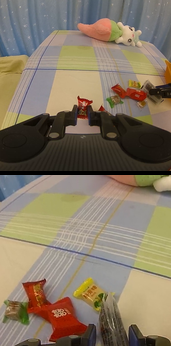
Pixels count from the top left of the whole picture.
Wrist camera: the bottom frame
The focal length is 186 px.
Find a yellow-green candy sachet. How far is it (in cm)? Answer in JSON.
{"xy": [91, 295], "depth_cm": 21.9}
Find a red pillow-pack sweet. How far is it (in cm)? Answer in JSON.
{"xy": [62, 319], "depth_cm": 18.4}
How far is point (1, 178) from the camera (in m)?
0.846
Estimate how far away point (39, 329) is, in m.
0.208
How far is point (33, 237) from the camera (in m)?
0.315
